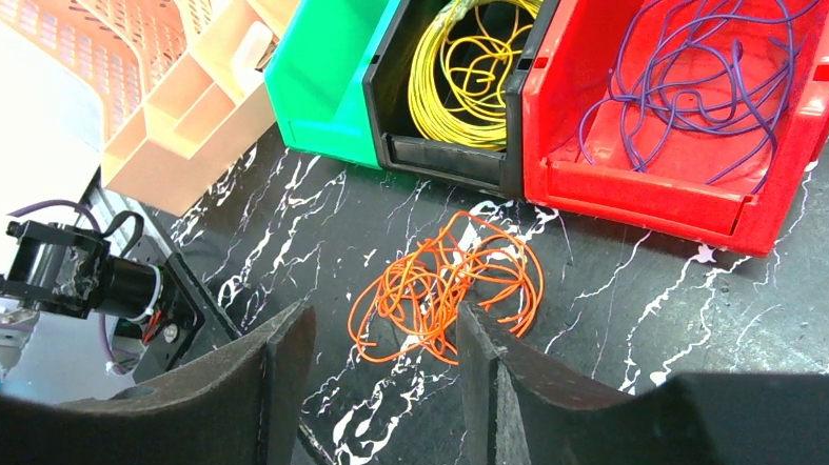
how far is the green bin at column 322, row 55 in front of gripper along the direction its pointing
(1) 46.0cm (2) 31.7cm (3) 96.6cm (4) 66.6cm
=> 2
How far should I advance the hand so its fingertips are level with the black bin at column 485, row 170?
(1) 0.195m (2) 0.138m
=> 2
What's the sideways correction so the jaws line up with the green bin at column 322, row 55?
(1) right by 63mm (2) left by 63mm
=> 2
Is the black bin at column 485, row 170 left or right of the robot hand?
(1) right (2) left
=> 1
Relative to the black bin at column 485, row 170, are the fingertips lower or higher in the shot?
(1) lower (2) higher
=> 1
